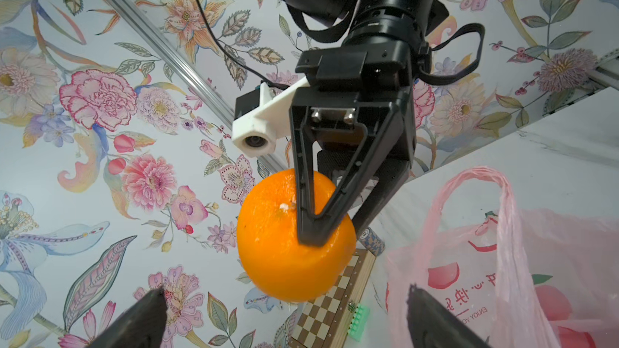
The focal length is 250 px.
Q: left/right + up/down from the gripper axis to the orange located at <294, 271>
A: It's 0.4 centimeters right and 2.5 centimeters down in the gripper's frame.
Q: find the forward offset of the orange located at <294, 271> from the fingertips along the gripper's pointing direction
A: 3.6 centimeters along the approach axis.
